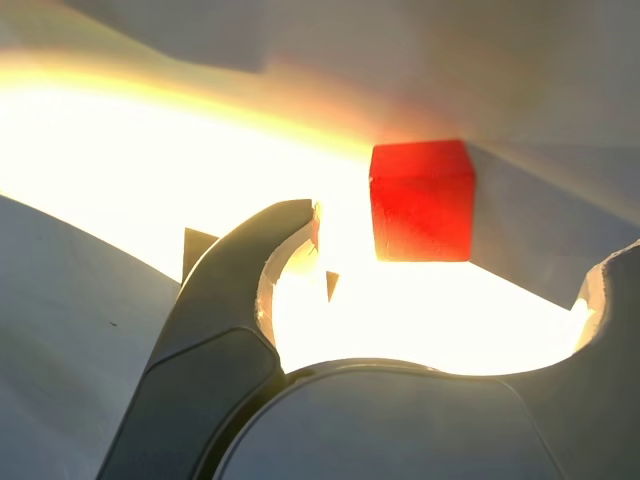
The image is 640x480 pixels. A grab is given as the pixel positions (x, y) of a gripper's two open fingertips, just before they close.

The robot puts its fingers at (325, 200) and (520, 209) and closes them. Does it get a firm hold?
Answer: Yes

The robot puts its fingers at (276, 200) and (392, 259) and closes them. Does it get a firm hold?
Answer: No

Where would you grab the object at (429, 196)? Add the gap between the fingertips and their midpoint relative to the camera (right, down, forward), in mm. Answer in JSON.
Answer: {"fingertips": [[352, 193], [491, 187]], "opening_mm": 62, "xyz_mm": [47, -23, 179]}

